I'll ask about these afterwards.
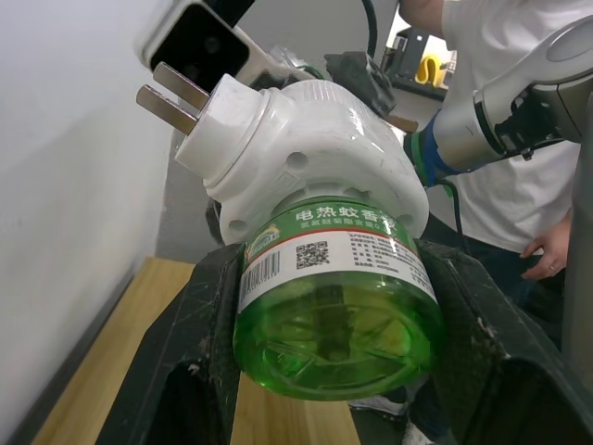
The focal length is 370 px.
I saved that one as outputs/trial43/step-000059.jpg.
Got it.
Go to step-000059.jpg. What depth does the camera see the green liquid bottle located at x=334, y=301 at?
6.5cm, roughly.

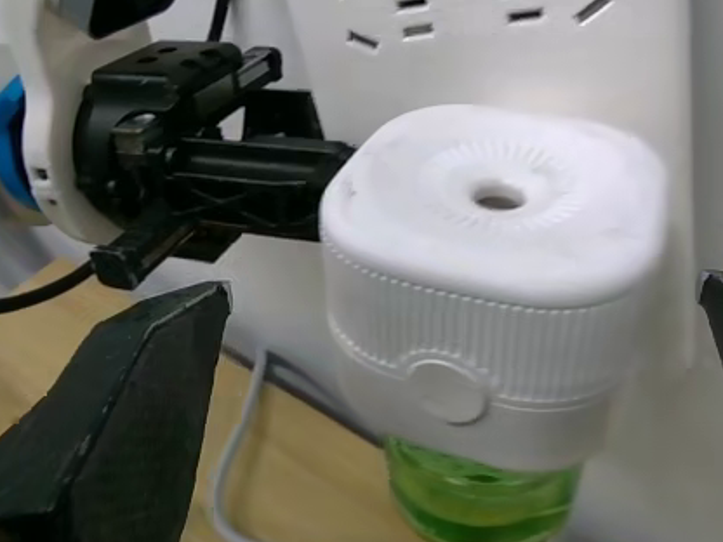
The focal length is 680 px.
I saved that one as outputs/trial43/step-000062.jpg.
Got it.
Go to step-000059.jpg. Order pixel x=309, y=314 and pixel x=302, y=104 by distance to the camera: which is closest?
Going with pixel x=309, y=314.

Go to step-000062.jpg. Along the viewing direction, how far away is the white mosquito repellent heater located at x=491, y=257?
About 10.8cm.

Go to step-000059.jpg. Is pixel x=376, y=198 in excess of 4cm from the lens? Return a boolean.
true

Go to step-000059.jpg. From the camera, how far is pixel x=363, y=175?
About 9.4cm from the camera.

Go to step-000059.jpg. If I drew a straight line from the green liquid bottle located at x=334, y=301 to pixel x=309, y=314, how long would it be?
That's roughly 0.5cm.

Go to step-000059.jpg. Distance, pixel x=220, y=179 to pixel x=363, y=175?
Approximately 3.7cm.

